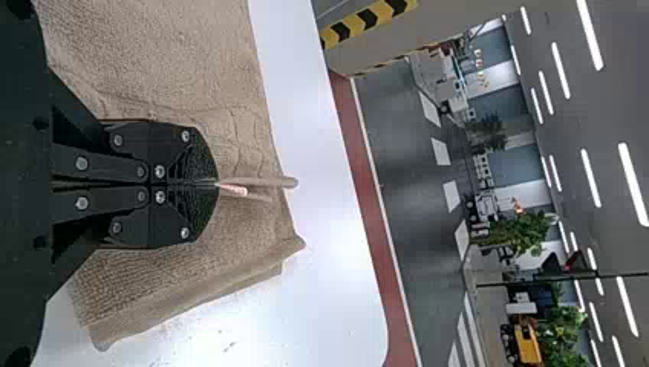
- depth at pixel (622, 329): 24.6 feet
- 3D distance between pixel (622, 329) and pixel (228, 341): 34.1 feet
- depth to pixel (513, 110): 43.0 feet
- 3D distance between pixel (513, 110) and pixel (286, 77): 49.0 feet
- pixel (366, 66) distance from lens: 9.0 feet
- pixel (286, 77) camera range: 1.2 feet
